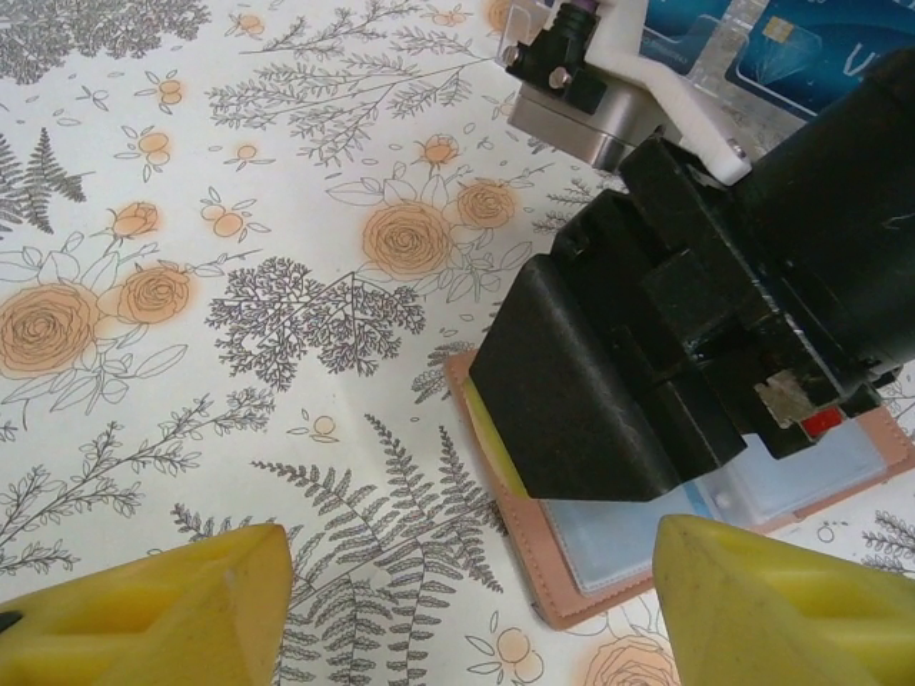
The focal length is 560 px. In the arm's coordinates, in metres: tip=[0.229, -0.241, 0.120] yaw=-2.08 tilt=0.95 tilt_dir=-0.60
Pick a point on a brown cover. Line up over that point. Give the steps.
Brown cover: at (564, 606)
Where the gripper would land: (434, 594)
Offset right in the image ≈ 0.043 m
Offset up in the image ≈ -0.005 m
Image right, in the arm's axes = (cos(yaw), sin(yaw)) = (cos(-2.08), sin(-2.08)) = (-0.487, -0.873)
Image up, in the arm's axes = (-sin(yaw), cos(yaw)) = (0.873, -0.487)
Move = offset right × image right + offset up × image up = 0.043 × (-0.487, -0.873) + (-0.005) × (0.873, -0.487) = (-0.025, -0.035) m
Target = tip + move = (0.229, -0.241) + (-0.025, -0.035) = (0.204, -0.276) m
Distance to move = √((-0.025)² + (-0.035)²) = 0.043 m
Lined up to begin with (within 0.02 m)? 0.043 ≥ 0.02, so no
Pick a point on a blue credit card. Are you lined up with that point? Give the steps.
Blue credit card: at (808, 50)
Where the gripper would land: (434, 594)
Offset right in the image ≈ 0.178 m
Offset up in the image ≈ 0.240 m
Image right, in the arm's axes = (cos(yaw), sin(yaw)) = (cos(-2.08), sin(-2.08)) = (-0.487, -0.873)
Image up, in the arm's axes = (-sin(yaw), cos(yaw)) = (0.873, -0.487)
Move = offset right × image right + offset up × image up = 0.178 × (-0.487, -0.873) + 0.240 × (0.873, -0.487) = (0.123, -0.272) m
Target = tip + move = (0.229, -0.241) + (0.123, -0.272) = (0.352, -0.513) m
Distance to move = √(0.123² + (-0.272)²) = 0.299 m
Lined up (within 0.02 m)? 0.299 ≥ 0.02, so no
